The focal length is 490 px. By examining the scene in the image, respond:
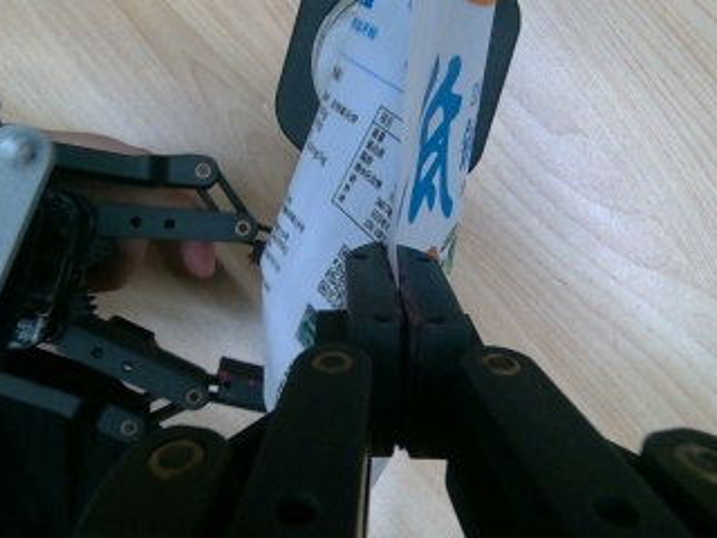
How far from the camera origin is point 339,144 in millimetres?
121

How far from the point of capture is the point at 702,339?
0.829 feet

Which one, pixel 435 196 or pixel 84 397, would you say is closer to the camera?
pixel 435 196

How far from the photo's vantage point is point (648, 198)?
247 millimetres

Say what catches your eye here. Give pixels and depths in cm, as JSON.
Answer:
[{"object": "white packet", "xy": [366, 169], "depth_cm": 11.7}]

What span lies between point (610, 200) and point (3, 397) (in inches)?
14.08

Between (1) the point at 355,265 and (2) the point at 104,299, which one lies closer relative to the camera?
(1) the point at 355,265

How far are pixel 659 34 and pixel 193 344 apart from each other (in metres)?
0.281

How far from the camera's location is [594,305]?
9.91 inches

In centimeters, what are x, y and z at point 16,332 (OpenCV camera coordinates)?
(-10.0, 1.9, 13.9)

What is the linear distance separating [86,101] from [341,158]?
0.193m

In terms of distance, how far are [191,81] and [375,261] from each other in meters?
0.189

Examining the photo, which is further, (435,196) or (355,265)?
(435,196)

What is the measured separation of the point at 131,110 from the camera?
0.805 ft

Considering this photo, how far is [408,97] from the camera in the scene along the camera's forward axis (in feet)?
0.337

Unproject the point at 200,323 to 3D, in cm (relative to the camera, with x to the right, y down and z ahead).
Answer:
(-8.3, 2.9, 25.4)

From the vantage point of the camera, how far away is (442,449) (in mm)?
82

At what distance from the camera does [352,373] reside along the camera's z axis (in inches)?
2.72
